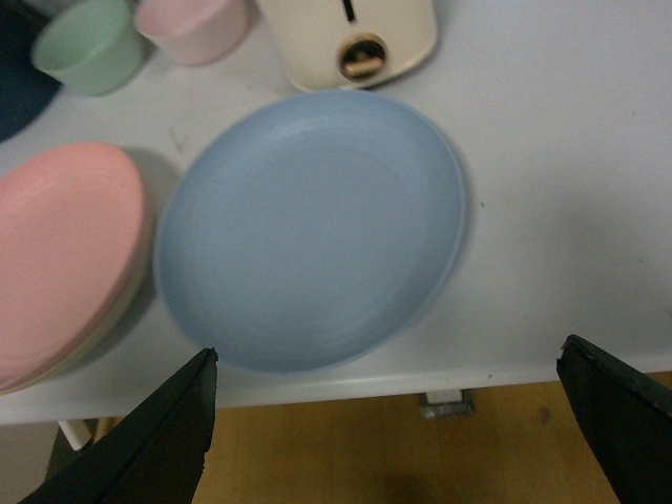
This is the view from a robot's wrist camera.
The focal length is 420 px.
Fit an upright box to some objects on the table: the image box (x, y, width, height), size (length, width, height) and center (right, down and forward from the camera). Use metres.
- blue plate: [154, 90, 311, 283], [0.216, 0.215, 0.024], [-0.022, -0.023, 0.304] m

